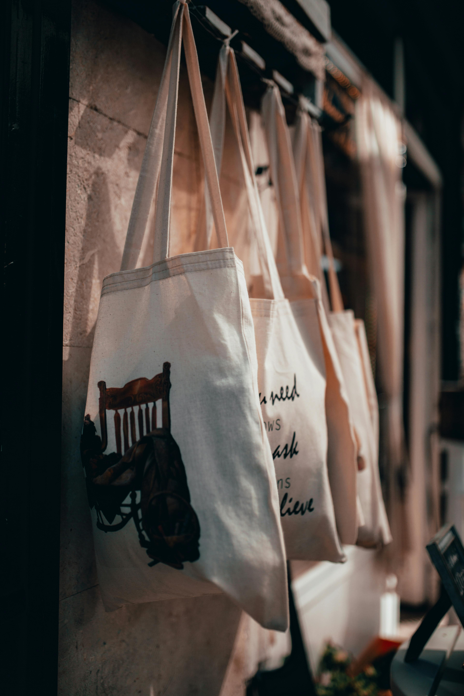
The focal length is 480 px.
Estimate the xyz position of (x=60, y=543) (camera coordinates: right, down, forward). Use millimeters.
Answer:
(-295, 335, 824)

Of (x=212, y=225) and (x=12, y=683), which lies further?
(x=212, y=225)

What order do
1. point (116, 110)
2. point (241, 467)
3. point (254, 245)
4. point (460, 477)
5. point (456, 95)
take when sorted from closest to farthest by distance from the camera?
1. point (241, 467)
2. point (116, 110)
3. point (254, 245)
4. point (460, 477)
5. point (456, 95)

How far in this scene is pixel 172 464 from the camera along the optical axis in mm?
710

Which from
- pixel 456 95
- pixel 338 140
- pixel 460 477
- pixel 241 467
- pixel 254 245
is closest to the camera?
pixel 241 467

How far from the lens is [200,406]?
0.72 metres

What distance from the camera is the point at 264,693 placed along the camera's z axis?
124 centimetres

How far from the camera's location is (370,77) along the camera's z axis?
2064 mm

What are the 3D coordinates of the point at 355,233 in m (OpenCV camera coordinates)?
(0.60, -0.56, 2.33)

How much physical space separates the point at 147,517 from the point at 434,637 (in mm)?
907

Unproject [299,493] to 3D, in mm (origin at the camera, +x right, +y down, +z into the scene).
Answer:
(131, 282, 930)

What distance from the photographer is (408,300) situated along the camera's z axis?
10.4ft

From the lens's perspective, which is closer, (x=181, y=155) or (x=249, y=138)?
(x=181, y=155)

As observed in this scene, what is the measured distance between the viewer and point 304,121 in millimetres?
1245

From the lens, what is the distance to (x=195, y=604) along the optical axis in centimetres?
111

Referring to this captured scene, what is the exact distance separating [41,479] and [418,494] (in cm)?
259

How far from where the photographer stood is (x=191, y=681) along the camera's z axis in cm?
109

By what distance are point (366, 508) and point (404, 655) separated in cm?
32

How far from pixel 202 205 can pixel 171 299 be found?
0.39 m

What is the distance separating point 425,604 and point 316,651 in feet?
4.63

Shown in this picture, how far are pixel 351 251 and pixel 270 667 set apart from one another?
171cm

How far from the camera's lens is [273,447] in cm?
91

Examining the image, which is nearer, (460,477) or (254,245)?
(254,245)
